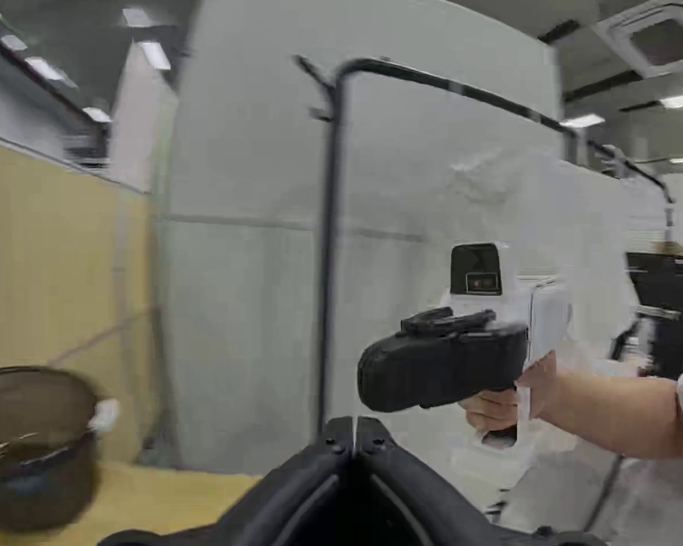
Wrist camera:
Calculate the distance from pixel (283, 206) to pixel (597, 424). (Unit: cm)
About 73.3 centimeters

How far is pixel (245, 482) from where the picture was taken? (Unit: cm)
About 46.7 centimeters

Measure pixel (470, 125) to pixel (194, 291), straight line. (Unit: cm)
About 84.8 centimeters

From the camera's viewpoint, is pixel (597, 424) closer in than pixel (194, 291)?
Yes

